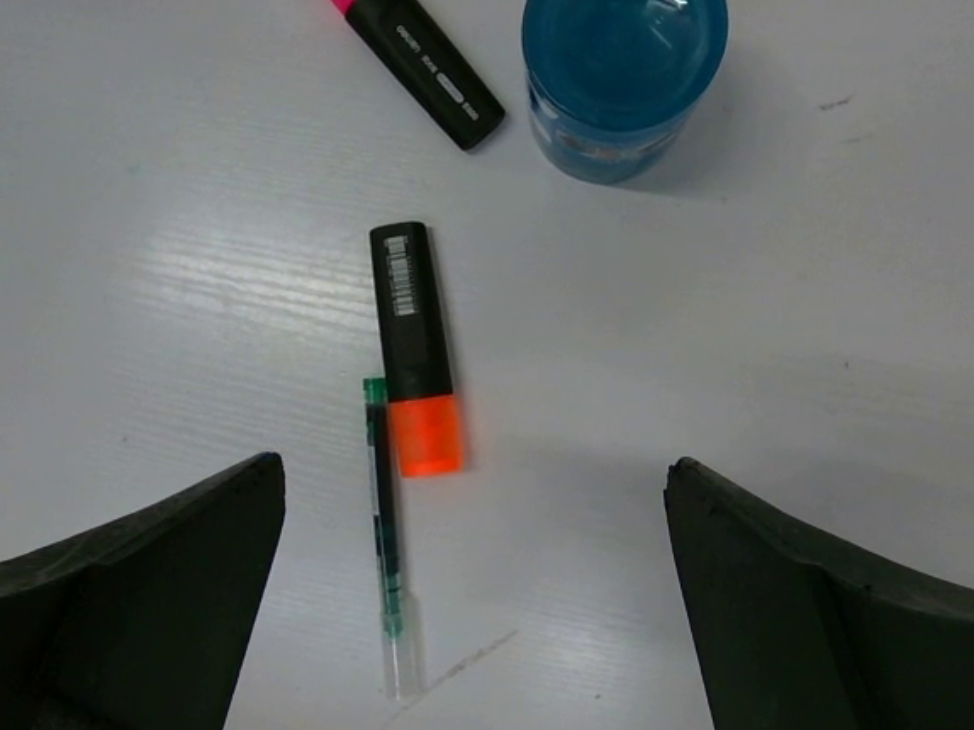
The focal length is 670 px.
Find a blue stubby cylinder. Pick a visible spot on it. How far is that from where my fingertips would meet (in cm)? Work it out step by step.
Where the fingertips would meet: pixel (472, 471), depth ≈ 14.9 cm
Blue stubby cylinder: pixel (623, 60), depth ≈ 20.7 cm
Forward = object depth - fingertip depth = 20.7 - 14.9 = 5.8 cm
Right of the fingertips ≈ 4.5 cm
Down from the fingertips ≈ -12.1 cm
Total distance = √(forward² + right² + down²) = √(5.8² + 4.5² + (-12.1)²) = 14.2 cm
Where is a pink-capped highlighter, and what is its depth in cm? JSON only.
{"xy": [416, 51], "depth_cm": 26.5}
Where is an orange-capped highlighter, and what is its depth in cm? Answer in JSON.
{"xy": [413, 348], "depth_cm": 27.2}
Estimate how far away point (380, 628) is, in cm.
29.5
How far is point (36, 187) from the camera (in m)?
0.293
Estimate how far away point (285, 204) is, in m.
0.286
